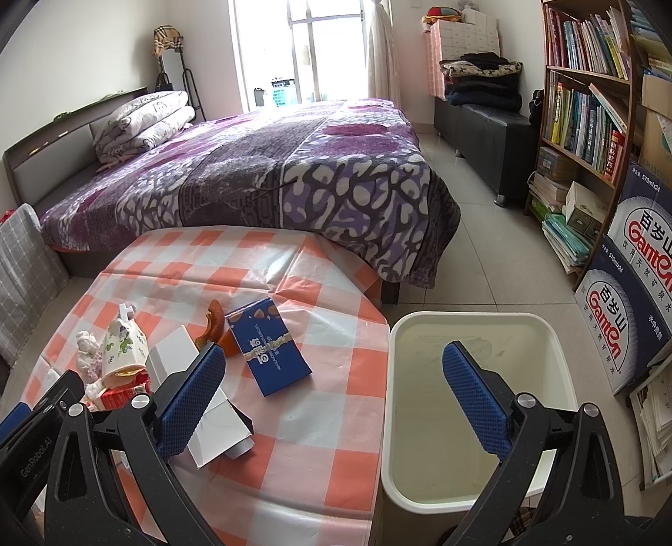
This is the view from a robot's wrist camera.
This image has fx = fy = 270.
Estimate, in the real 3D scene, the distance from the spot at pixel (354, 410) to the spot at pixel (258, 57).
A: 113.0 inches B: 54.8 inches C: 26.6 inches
A: 113.0 inches
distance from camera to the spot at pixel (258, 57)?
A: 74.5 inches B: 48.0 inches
A: 74.5 inches
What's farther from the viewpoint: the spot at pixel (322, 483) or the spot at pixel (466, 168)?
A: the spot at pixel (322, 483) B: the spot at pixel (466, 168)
B: the spot at pixel (466, 168)
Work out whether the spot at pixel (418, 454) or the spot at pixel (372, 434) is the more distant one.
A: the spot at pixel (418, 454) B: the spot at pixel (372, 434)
A: the spot at pixel (418, 454)
